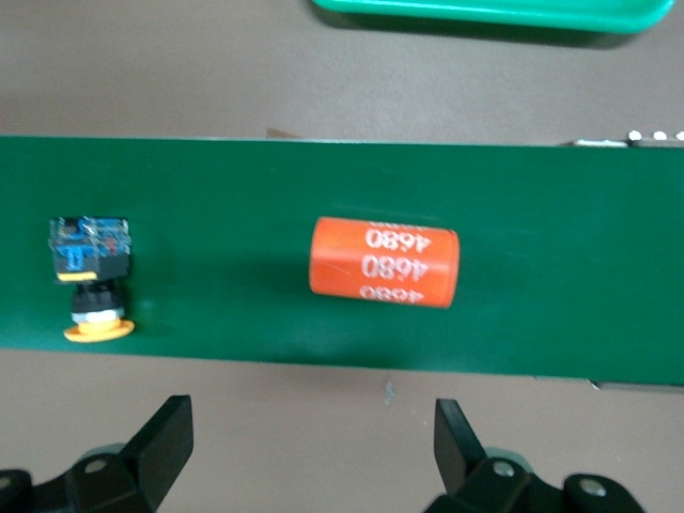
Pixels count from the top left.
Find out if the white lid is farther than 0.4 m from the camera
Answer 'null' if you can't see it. null
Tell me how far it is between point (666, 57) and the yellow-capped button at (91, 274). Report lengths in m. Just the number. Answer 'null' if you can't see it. 0.423
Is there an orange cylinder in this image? yep
